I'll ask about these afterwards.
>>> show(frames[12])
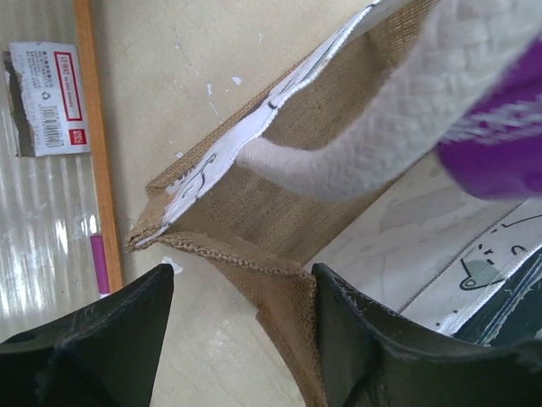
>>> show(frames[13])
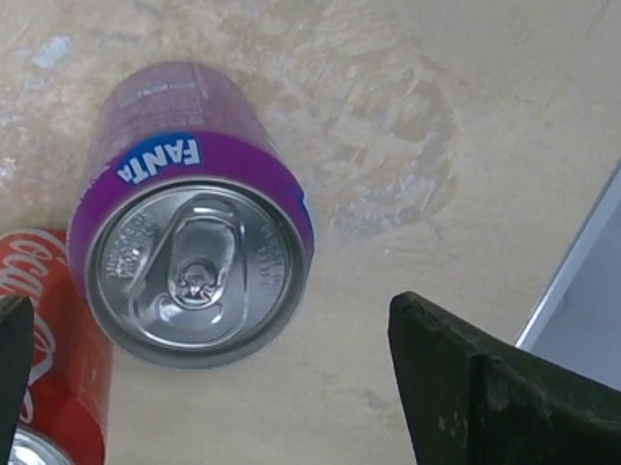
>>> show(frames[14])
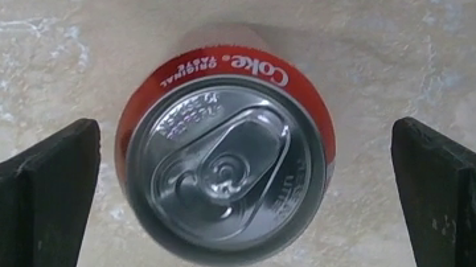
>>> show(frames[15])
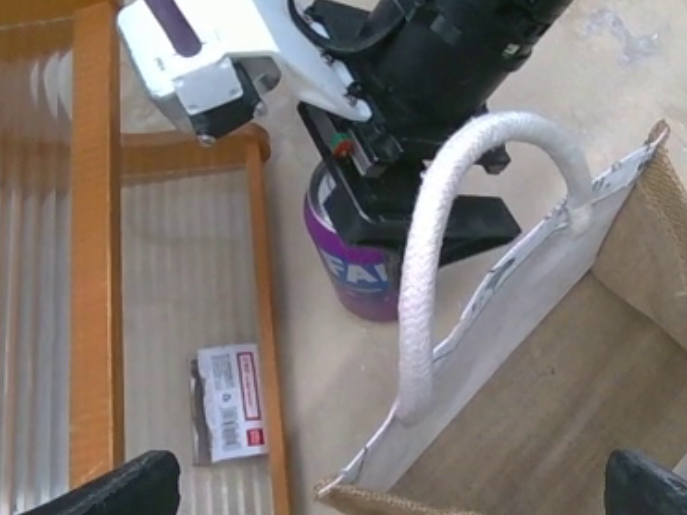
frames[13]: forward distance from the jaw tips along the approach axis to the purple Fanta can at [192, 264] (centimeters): 1.0
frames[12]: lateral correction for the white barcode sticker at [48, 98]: left
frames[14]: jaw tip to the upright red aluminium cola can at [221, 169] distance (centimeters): 1.7
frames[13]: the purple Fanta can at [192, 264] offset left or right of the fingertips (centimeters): left 0.4
